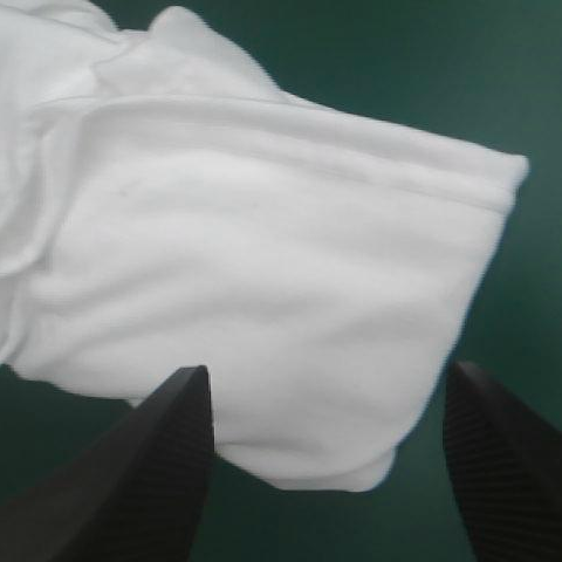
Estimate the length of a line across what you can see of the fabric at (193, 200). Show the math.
Physical span ≈ 14.6 cm
Edges: (118, 397), (249, 57)
Span in the image = √((249 − 118)² + (397 − 57)²) = 364 px
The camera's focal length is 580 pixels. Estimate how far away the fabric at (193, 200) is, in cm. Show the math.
Distance from the camera = focal length × physical span ÷ span in the image = 580 × 14.6 ÷ 364 = 23.3 cm
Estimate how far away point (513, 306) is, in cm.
20.6
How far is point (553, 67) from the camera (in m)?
0.20
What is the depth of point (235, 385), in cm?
21.8
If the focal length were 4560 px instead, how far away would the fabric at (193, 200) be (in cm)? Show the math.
Distance from the camera = focal length × physical span ÷ span in the image = 4560 × 14.6 ÷ 364 = 182.9 cm
